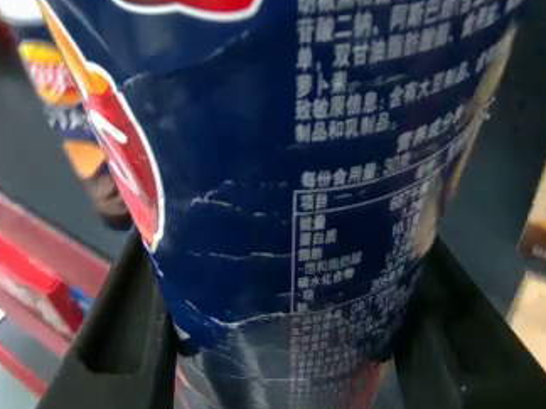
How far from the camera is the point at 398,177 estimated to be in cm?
6.4

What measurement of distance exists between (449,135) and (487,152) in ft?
1.536

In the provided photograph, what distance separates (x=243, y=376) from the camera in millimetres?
93

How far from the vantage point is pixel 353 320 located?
0.274 ft

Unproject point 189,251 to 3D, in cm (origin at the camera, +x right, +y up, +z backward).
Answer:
(-1.1, -0.6, -7.2)

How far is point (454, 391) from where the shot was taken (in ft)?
0.262

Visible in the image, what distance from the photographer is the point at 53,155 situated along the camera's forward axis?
0.557m

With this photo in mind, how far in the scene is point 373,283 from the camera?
0.078 metres

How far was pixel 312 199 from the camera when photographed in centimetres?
6.3

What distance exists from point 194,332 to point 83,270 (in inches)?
16.07

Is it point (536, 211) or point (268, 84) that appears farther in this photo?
point (536, 211)

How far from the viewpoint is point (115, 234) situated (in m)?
0.471

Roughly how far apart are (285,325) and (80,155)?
0.332 m

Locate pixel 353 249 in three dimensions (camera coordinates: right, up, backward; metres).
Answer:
(0.010, -0.006, -0.071)

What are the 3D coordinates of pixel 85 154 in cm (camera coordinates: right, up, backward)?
(-12.8, 3.4, -37.4)

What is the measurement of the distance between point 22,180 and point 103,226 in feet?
0.403

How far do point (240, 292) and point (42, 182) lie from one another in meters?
0.504

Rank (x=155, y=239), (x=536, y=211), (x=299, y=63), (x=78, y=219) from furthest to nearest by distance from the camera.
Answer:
(x=78, y=219), (x=536, y=211), (x=155, y=239), (x=299, y=63)

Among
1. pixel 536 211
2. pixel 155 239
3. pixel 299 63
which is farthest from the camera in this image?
pixel 536 211

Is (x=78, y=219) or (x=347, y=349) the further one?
(x=78, y=219)

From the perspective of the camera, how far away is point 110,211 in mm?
428

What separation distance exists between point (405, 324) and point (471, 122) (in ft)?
0.151

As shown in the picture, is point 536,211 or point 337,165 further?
point 536,211
